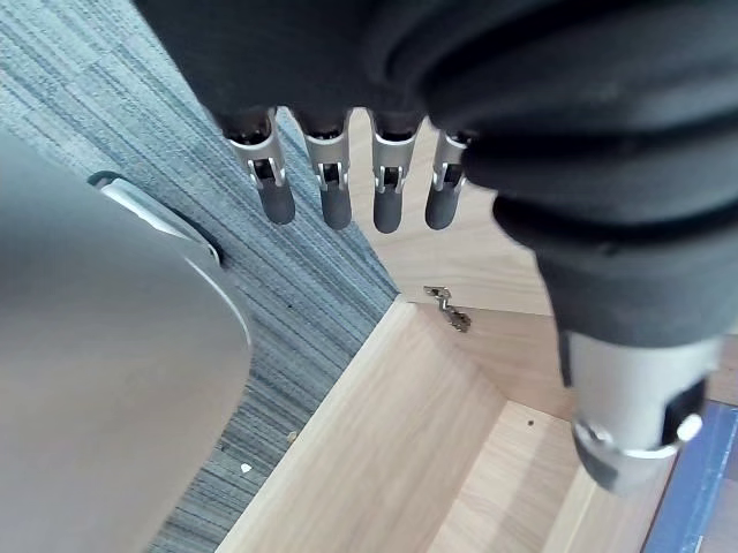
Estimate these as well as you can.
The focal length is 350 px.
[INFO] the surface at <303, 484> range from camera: 58 cm
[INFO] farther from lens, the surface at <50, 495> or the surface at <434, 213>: The surface at <434, 213>
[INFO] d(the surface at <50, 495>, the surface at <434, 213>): 15 cm
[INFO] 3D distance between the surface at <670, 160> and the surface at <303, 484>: 66 cm
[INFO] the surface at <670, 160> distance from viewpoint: 4 cm
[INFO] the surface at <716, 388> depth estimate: 35 cm
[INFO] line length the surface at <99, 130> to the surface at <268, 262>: 29 cm
